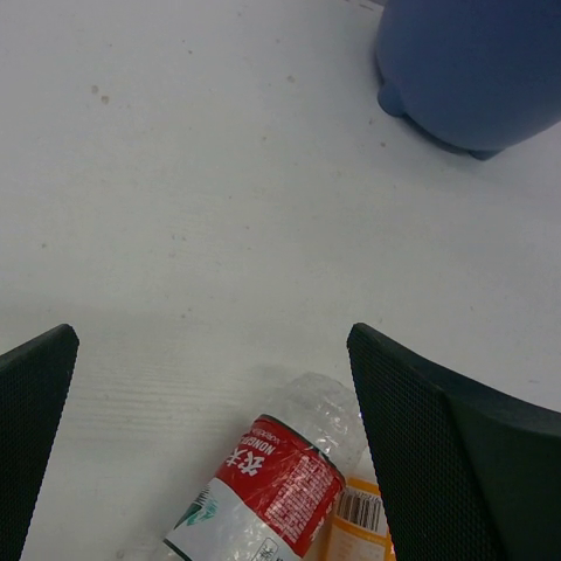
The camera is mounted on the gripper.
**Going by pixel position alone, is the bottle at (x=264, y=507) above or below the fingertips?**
below

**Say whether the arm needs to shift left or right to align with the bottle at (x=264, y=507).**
right

